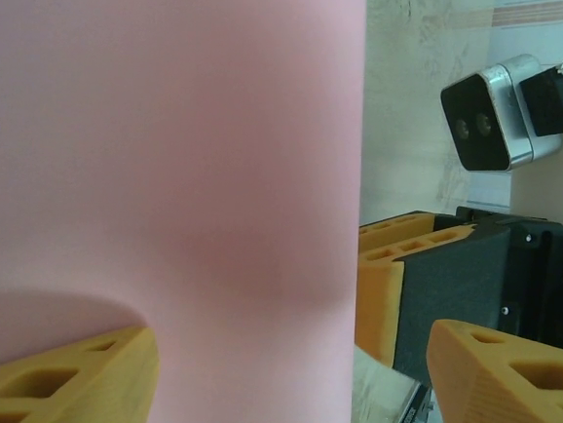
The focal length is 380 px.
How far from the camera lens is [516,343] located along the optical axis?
7.6cm

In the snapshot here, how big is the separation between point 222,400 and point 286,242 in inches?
1.96

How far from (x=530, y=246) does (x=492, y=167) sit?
45mm

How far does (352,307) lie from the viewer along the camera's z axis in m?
0.13

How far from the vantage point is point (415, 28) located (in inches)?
9.86

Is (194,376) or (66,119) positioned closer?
(66,119)

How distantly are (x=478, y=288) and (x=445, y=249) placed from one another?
1.9 centimetres

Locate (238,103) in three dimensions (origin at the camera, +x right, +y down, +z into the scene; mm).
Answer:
(-12, -29, 101)

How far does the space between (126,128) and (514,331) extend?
5.37 inches

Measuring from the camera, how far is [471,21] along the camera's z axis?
40.1cm

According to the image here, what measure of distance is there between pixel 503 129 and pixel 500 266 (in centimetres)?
5.6

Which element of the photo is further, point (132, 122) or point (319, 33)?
point (319, 33)

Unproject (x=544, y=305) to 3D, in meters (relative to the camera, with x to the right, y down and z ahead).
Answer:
(0.087, 0.031, 0.125)

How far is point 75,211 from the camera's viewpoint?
0.08 m

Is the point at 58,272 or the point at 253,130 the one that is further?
the point at 253,130

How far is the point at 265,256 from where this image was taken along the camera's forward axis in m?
0.11

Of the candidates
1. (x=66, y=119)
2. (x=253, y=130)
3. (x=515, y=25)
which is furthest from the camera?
(x=515, y=25)

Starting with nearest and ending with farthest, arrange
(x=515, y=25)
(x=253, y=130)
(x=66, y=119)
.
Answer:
(x=66, y=119), (x=253, y=130), (x=515, y=25)

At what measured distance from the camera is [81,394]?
64 millimetres

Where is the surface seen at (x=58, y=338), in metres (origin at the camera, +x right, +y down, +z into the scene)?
(-0.048, 0.027, 0.082)

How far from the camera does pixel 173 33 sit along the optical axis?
0.297 ft

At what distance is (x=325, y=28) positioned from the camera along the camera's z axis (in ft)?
0.36

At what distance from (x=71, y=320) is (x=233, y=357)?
1.83 inches
